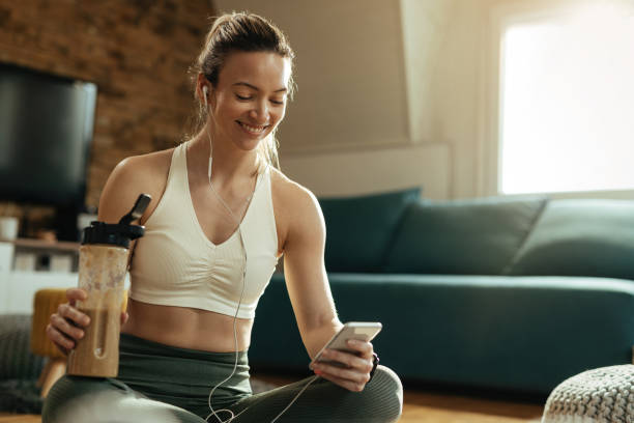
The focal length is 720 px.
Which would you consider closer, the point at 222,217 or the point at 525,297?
the point at 222,217

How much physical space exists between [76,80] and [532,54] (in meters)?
2.83

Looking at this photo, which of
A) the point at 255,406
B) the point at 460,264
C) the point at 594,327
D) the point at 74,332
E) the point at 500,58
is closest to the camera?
the point at 74,332

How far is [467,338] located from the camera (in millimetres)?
2779

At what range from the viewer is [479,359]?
2738mm

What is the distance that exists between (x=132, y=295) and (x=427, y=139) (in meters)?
3.31

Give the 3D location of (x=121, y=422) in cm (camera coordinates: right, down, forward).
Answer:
(-27, 30, 101)

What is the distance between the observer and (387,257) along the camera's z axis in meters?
3.64

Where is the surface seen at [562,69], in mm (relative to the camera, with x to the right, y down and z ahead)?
(1366, -788, 4000)

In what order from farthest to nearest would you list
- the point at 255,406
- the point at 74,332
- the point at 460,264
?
the point at 460,264, the point at 255,406, the point at 74,332

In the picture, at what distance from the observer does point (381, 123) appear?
14.5 feet

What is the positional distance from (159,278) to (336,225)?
2.60 meters

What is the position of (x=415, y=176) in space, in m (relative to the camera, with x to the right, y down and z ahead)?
(0.59, -0.21, 4.30)

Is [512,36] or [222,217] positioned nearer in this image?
[222,217]

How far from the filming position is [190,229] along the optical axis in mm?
1271

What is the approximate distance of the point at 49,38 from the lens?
14.8ft

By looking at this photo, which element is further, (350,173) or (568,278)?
(350,173)

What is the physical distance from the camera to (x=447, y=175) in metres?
4.21

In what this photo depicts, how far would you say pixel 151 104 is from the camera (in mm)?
5066

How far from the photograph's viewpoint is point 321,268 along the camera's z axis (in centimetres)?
137

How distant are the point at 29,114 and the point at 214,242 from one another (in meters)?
3.55

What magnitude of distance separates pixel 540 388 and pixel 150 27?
3.71 meters

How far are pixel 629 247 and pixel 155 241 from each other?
227 cm
